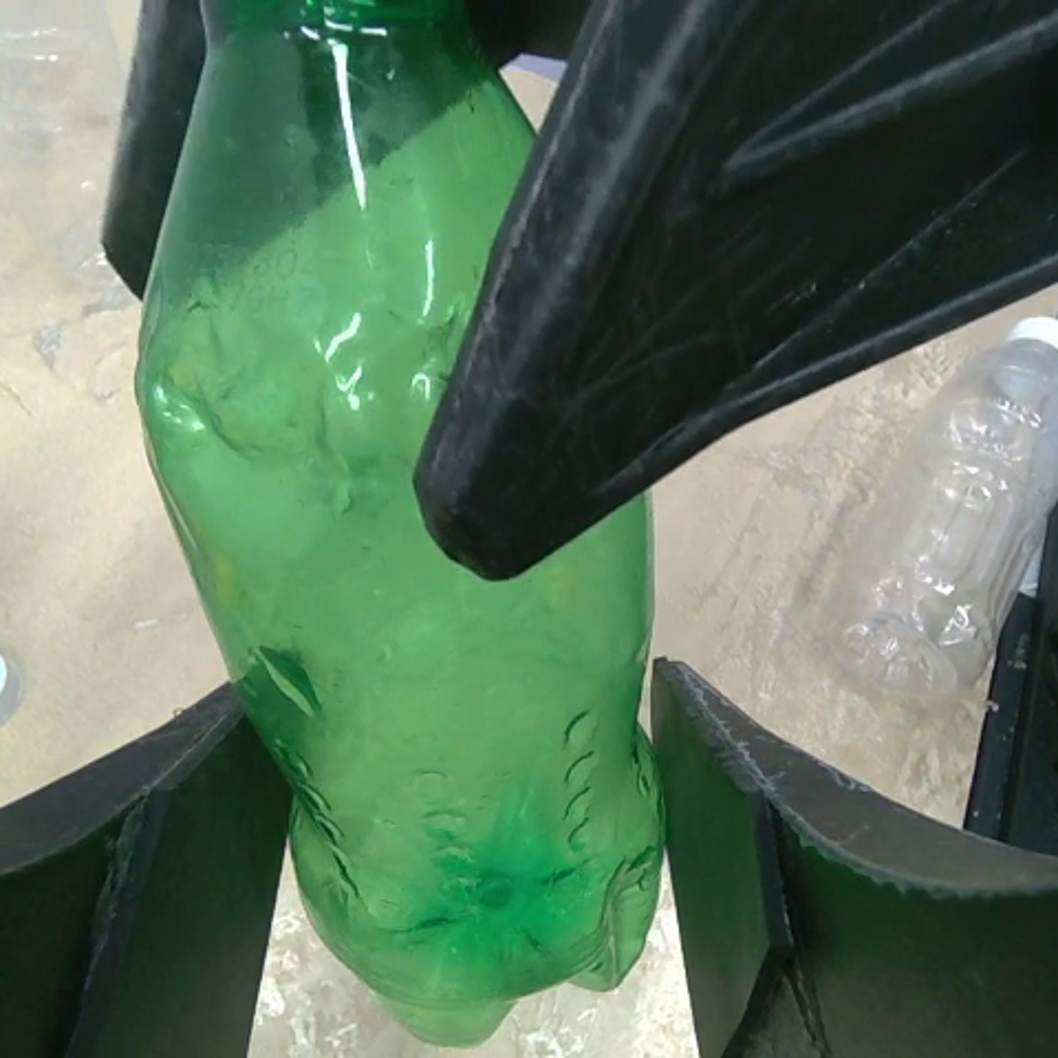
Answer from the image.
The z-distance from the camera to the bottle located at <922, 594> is 31.7 cm.
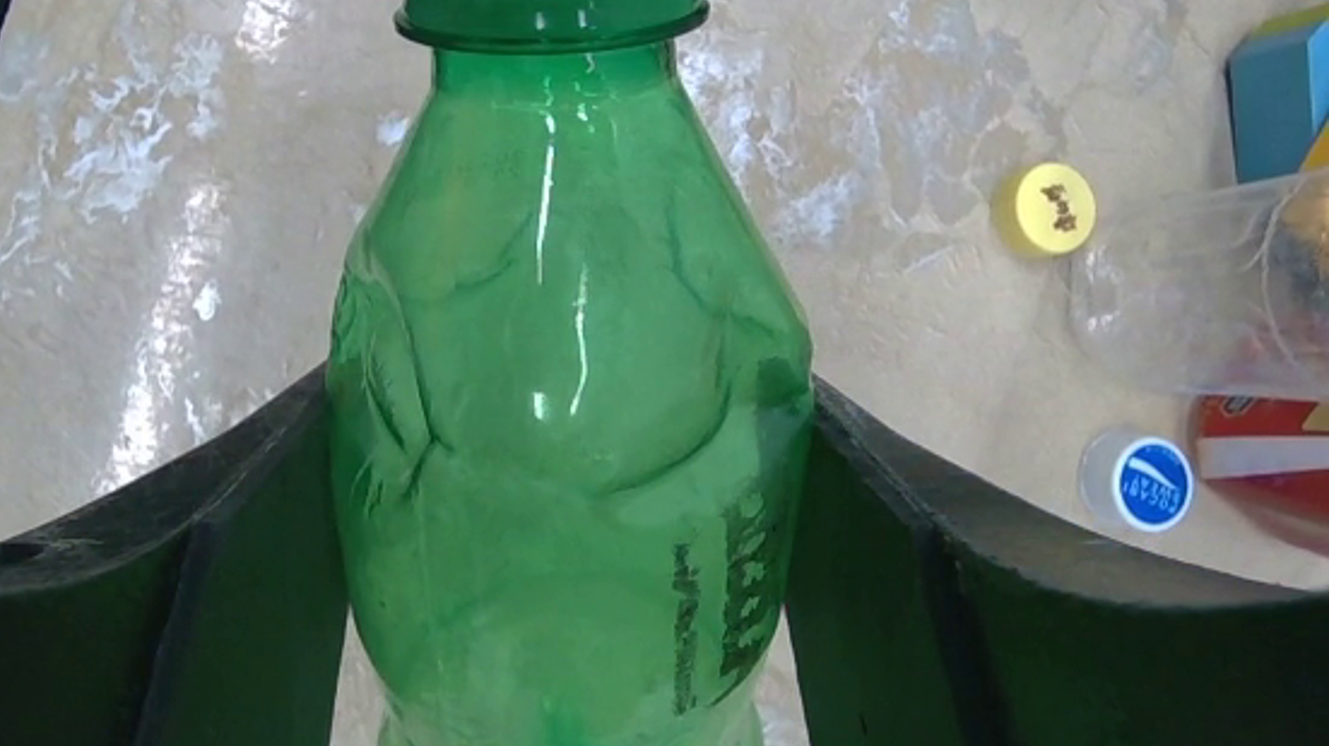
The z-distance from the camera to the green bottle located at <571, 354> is 9.4 cm.
